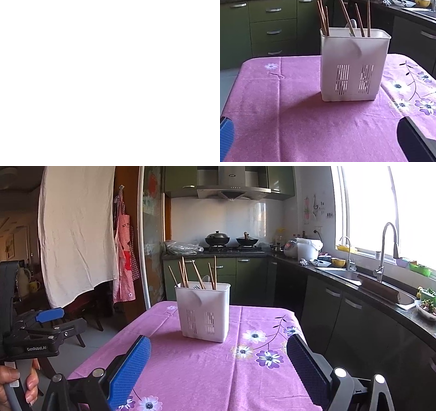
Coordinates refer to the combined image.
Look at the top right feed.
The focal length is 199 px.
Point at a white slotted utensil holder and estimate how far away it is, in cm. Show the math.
Location: (354, 66)
Edges: (355, 100), (356, 28)
Span in pixels = sqrt((356 - 355)**2 + (100 - 28)**2) = 72 px
Actual span ~ 16.4 cm
Depth = focal length * actual span / span in pixels = 199 * 16.4 / 72 = 45.3 cm
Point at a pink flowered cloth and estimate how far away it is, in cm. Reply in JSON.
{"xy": [333, 143], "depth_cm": 34.1}
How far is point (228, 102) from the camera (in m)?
0.437
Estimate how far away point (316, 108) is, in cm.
43.4
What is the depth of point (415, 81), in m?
0.540
